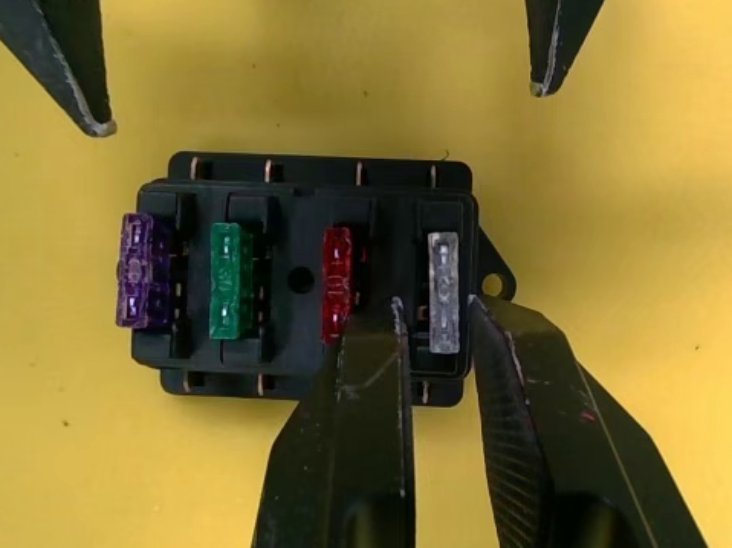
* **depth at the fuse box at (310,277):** 12 centimetres
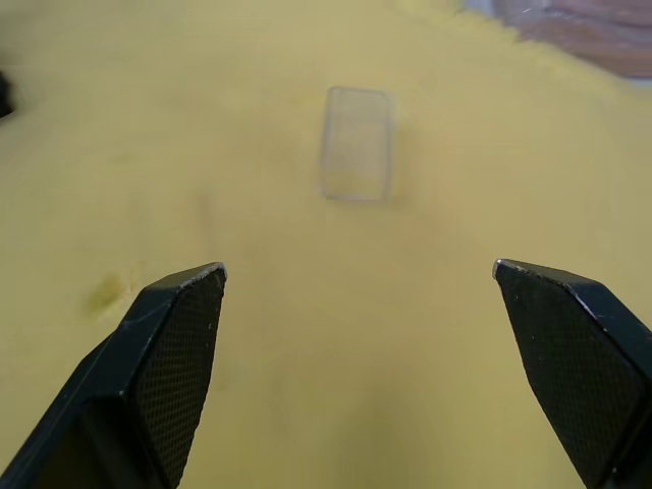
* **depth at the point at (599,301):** 7 centimetres
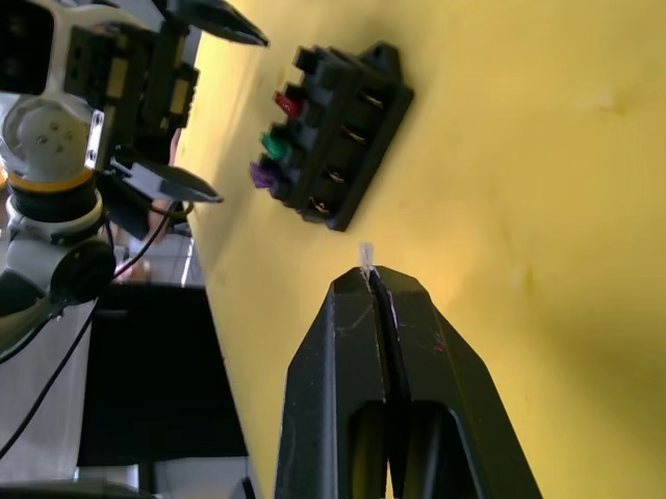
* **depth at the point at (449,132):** 14 centimetres
